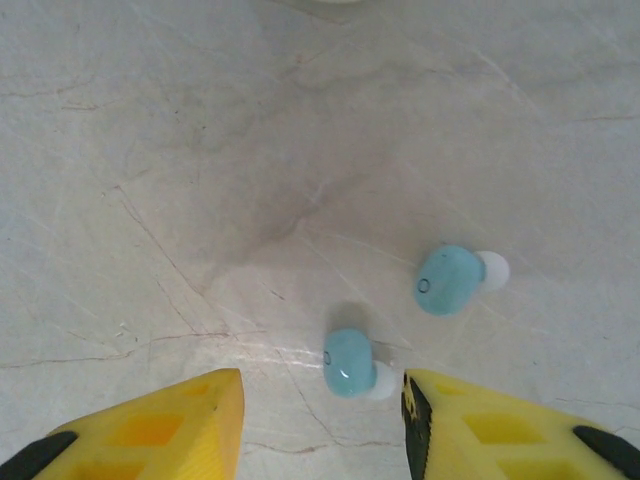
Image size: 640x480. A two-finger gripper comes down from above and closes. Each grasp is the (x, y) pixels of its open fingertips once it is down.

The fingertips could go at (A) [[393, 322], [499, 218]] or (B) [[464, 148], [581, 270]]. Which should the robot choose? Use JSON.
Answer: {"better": "A", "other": "misses"}

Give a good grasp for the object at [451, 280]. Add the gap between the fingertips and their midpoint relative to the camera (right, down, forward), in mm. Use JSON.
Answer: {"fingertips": [[409, 226], [486, 322]], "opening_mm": 40, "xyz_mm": [41, 11, 119]}

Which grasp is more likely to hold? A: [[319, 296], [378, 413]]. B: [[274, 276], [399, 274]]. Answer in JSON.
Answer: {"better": "A", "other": "misses"}

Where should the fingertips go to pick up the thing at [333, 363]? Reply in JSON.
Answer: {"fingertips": [[292, 358], [410, 354]]}

